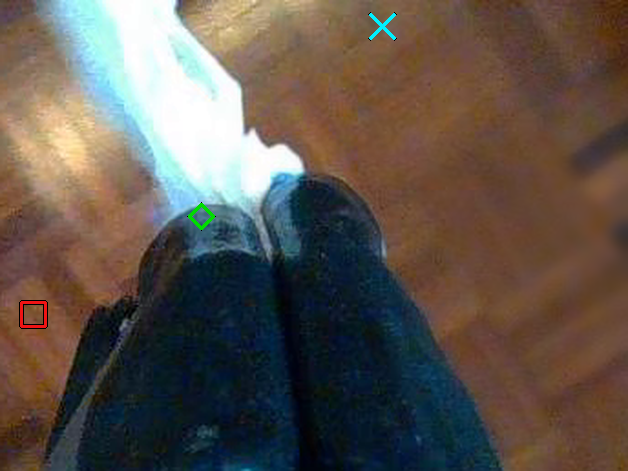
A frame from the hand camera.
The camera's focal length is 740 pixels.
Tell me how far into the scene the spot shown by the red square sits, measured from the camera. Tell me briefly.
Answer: The depth is 62.0 centimetres.
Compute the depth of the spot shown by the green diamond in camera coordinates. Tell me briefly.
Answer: Around 8.0 centimetres.
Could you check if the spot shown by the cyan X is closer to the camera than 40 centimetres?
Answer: Nope
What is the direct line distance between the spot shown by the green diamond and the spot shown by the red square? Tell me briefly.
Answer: Just about 59.3 centimetres.
